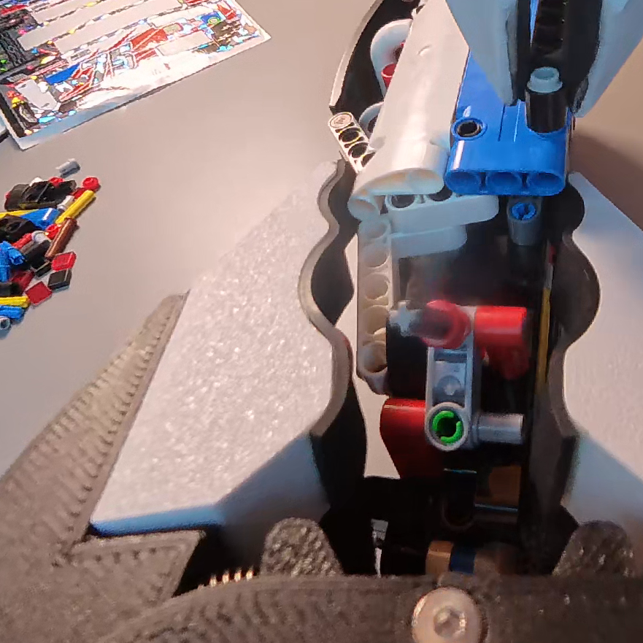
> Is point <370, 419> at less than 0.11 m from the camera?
Nope
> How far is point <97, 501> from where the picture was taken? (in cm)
7.4 cm
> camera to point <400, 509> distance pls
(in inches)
4.4 in
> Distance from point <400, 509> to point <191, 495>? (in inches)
2.0 in
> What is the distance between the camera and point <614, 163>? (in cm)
24.2 cm
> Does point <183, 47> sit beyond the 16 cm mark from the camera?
Yep
